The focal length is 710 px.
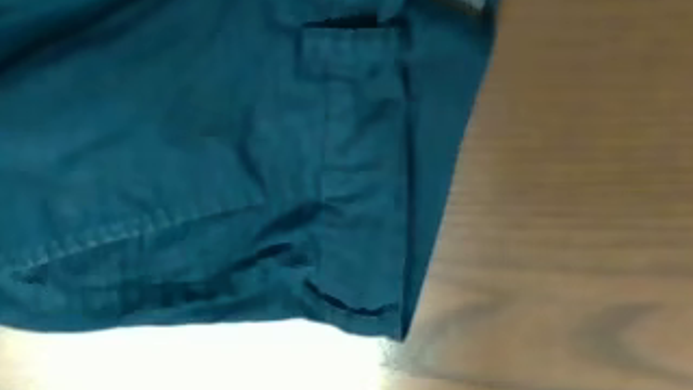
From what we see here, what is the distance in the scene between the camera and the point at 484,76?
0.29 metres

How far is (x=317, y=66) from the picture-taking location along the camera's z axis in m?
0.28

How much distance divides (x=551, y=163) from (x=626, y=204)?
0.04 m

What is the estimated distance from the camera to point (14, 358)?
34.5 centimetres

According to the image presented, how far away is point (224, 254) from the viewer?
31.4 cm

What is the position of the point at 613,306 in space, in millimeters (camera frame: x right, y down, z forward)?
(130, 55, 347)

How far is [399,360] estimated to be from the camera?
0.35m

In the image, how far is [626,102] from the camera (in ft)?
1.02

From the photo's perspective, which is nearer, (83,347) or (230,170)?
(230,170)

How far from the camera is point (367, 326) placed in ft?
1.04

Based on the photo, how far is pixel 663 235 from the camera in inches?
13.13

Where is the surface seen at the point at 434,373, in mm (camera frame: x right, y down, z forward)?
(44, 91, 357)

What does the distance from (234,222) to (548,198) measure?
143 mm

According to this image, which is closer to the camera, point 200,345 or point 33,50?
point 33,50

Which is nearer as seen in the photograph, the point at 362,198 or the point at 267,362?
the point at 362,198

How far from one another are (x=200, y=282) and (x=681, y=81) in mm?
228

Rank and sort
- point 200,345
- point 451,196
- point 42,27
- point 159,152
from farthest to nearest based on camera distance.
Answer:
point 200,345 → point 451,196 → point 159,152 → point 42,27

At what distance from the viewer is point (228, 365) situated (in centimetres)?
35.1

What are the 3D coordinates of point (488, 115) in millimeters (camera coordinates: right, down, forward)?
(61, -34, 310)

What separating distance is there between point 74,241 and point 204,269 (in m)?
0.06

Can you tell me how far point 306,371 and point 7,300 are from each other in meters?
0.15

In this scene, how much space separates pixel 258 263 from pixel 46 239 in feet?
0.31

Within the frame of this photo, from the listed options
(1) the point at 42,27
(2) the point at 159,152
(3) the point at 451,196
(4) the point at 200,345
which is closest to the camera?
(1) the point at 42,27
